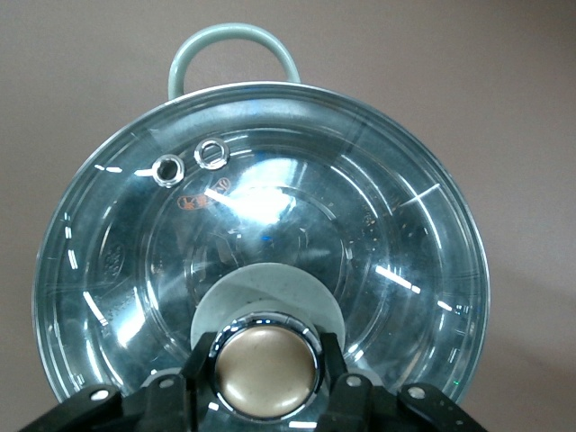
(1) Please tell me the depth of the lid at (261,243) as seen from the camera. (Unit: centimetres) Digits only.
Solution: 25
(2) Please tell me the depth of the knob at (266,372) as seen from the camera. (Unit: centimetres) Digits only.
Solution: 13
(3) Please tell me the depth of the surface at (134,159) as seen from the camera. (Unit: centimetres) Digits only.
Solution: 19
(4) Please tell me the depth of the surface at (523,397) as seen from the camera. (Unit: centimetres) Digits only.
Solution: 36
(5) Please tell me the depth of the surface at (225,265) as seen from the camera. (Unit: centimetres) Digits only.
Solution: 24
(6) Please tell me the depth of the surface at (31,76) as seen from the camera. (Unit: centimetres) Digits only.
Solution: 29
